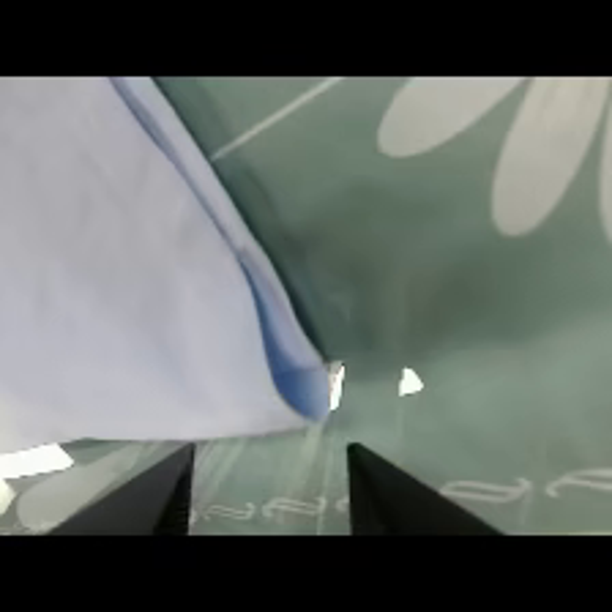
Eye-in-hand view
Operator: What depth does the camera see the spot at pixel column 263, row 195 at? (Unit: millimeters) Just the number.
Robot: 165
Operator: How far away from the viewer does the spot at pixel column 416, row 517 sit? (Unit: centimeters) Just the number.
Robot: 14.1
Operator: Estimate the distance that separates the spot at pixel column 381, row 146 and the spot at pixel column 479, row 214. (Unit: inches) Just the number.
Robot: 1.1
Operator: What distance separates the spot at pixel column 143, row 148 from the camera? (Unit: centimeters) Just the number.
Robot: 16.8
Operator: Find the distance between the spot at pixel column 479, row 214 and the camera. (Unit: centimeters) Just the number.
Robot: 14.4
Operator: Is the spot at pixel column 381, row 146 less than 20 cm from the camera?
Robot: Yes
